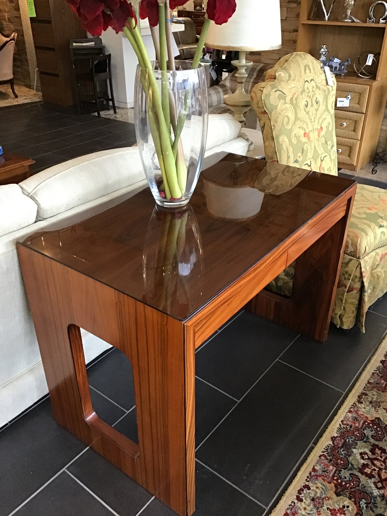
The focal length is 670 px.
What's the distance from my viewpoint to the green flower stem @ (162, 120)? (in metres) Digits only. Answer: 2.27
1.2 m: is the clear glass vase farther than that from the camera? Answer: yes
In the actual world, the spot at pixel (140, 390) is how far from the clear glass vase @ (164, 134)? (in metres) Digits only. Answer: 0.87
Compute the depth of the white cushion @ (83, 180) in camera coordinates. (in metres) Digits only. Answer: 2.63
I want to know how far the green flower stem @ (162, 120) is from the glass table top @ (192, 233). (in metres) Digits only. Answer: 0.40
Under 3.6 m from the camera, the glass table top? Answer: yes
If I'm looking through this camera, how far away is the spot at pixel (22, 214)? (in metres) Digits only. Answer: 2.44
